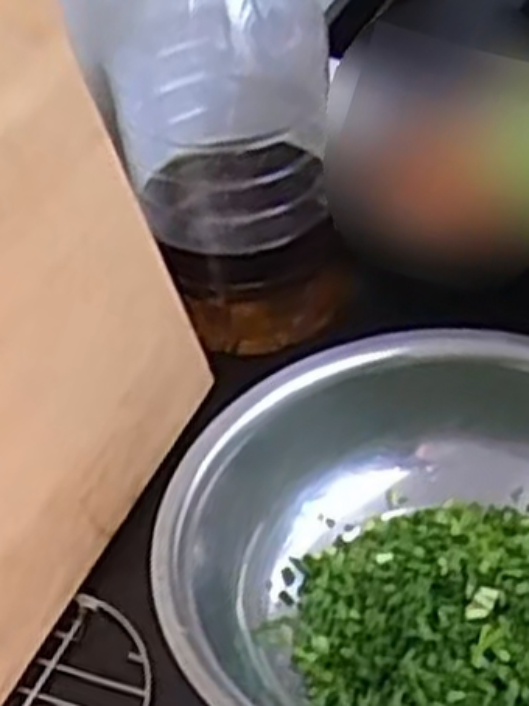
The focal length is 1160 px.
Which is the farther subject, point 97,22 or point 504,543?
point 97,22

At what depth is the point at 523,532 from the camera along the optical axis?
2.511ft

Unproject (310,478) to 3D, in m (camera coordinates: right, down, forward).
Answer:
(0.032, 0.086, 0.789)

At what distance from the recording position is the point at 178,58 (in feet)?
2.962

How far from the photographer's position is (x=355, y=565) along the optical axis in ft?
2.460

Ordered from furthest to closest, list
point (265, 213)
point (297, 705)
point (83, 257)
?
1. point (265, 213)
2. point (83, 257)
3. point (297, 705)

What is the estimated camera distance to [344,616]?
0.723m

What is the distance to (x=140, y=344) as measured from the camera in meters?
0.821

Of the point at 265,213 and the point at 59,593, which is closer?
the point at 59,593

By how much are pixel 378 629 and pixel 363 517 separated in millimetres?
122

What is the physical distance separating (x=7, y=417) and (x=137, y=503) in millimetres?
135

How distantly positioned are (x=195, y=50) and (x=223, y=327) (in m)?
0.208

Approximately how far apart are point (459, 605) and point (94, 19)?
511mm

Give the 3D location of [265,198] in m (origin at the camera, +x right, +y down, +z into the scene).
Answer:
(0.002, -0.113, 0.877)

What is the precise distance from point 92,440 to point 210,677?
23.2 cm

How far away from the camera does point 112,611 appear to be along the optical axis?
76.6 cm

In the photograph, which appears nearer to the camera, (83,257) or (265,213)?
(83,257)

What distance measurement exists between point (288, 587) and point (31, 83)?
0.351 m

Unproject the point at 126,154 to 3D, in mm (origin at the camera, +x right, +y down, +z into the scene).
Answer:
(-95, -136, 839)

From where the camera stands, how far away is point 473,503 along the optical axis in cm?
79.8

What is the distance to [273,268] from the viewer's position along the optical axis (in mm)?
926

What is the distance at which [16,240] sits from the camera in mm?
719

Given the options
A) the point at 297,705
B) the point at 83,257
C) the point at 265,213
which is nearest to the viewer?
the point at 297,705
